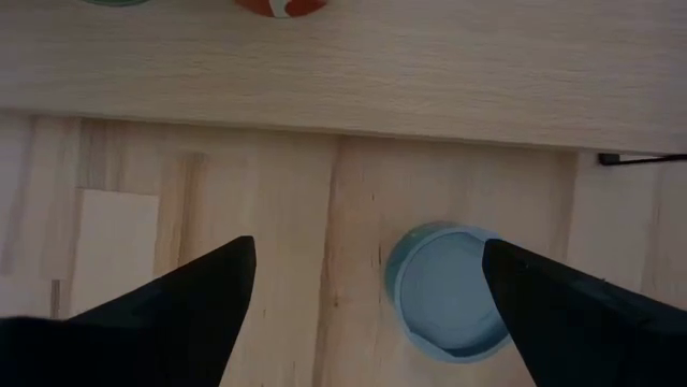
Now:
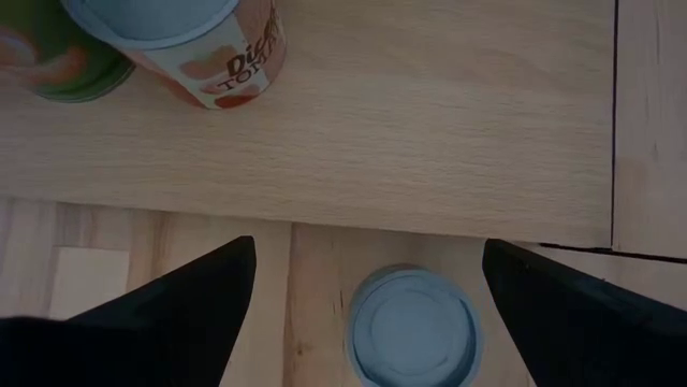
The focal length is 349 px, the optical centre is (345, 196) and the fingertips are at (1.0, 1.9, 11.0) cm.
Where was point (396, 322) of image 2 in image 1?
[441, 278]
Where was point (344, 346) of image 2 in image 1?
[381, 300]
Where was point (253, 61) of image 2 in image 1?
out of view
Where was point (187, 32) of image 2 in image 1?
out of view
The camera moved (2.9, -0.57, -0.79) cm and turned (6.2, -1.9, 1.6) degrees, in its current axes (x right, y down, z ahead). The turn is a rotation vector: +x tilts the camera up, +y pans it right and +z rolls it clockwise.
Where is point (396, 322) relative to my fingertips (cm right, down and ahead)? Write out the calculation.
Match in image 1: (441, 278)
Lens distortion: small
With the camera's turn undone = (441, 278) rotated by (-6.2, 1.9, -1.6) degrees = (460, 317)
Shift in x = 460 - 396 = 64 px
Pixels from centre = 460 - 345 = 115 px
Depth = (focal length * move right - pixels from centre * move ahead) / shift = (349 * 2.9 - 115 * (-0.79)) / 64 = (1012.1 - (-90.85)) / 64 = 1102.95 / 64 = 17.2 cm
Right of the camera = (x - centre x) * depth / focal length = (396 - 345) * 17.2 / 349 = 2.5 cm
Down from the camera = (y - centre y) * depth / focal length = (322 - 196) * 17.2 / 349 = 6.2 cm
From the fingertips = (right, down, depth) - fingertips = (2.5, 6.2, 17.2) - (1.0, 1.9, 11.0) = (1.5, 4.3, 6.2) cm
Between the fingers? no
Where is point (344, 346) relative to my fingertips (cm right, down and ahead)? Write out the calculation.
Match in image 1: (381, 300)
Lens distortion: small
With the camera's turn undone = (381, 300) rotated by (-6.2, 1.9, -1.6) degrees = (398, 342)
Shift in x = 398 - 344 = 54 px
Pixels from centre = 398 - 345 = 53 px
Depth = (focal length * move right - pixels from centre * move ahead) / shift = (349 * 2.9 - 53 * (-0.79)) / 54 = (1012.1 - (-41.87)) / 54 = 1053.97 / 54 = 19.5 cm
Right of the camera = (x - centre x) * depth / focal length = (344 - 345) * 19.5 / 349 = -0.1 cm
Down from the camera = (y - centre y) * depth / focal length = (346 - 196) * 19.5 / 349 = 8.4 cm
From the fingertips = (right, down, depth) - fingertips = (-0.1, 8.4, 19.5) - (1.0, 1.9, 11.0) = (-1.1, 6.5, 8.5) cm
Between the fingers? no
